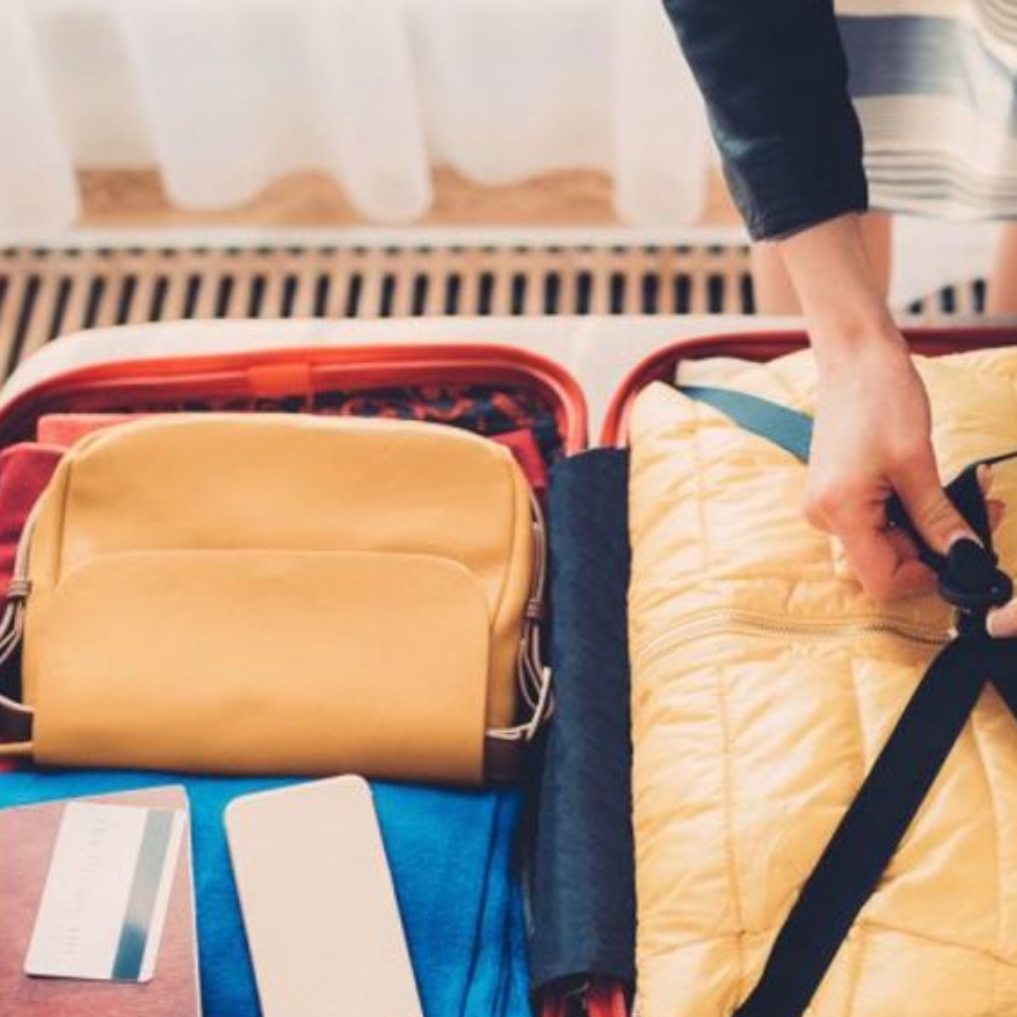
Set the gripper width for the credit card seen at (x=106, y=892): how wide is it?
1. 11 cm
2. 6 cm
2.
how long is the credit card seen at (x=106, y=892) actually, not in the image
1. 22 cm
2. 5 cm
3. 9 cm
4. 14 cm
3.
How far away does the phone seen at (x=325, y=930) sit from the point where this was shot?
1. 46 cm
2. 96 cm
3. 201 cm
4. 418 cm
2.
